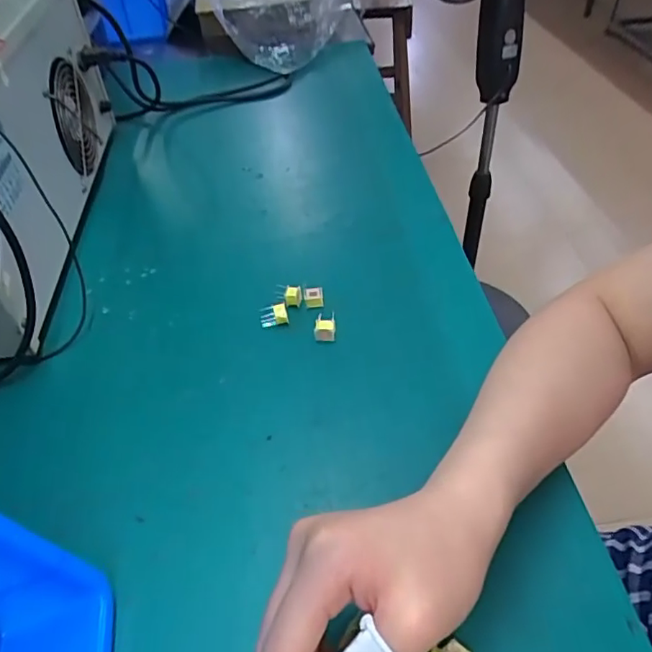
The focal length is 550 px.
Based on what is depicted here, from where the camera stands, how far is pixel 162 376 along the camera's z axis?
0.442m

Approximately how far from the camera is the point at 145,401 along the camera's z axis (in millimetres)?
428

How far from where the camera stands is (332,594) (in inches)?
8.59

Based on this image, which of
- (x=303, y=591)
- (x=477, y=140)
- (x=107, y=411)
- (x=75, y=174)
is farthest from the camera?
(x=477, y=140)

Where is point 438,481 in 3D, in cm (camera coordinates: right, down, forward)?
(5.6, 7.8, 27.5)

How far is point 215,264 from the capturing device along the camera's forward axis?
535mm

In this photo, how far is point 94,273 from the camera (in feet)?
1.786

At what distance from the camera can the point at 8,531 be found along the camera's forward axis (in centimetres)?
26.0

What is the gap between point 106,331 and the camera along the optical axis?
1.578 ft

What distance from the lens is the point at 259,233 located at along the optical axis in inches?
22.45

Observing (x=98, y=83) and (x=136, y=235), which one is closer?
(x=136, y=235)

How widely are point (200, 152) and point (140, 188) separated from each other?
9.5 cm

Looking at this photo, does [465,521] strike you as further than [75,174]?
No

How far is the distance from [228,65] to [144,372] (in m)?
0.741

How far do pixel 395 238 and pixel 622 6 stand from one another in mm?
2414

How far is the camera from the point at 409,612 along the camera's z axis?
0.716 feet

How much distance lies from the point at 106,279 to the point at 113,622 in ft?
1.076

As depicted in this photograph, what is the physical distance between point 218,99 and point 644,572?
75.4 cm

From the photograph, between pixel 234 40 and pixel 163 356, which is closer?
pixel 163 356

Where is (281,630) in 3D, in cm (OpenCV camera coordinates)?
(-1.8, 11.9, 21.4)

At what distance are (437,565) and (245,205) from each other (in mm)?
471

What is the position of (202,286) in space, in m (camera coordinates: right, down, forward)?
(-0.115, -0.036, 0.510)

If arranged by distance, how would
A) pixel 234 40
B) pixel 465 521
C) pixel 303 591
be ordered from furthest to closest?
pixel 234 40, pixel 465 521, pixel 303 591
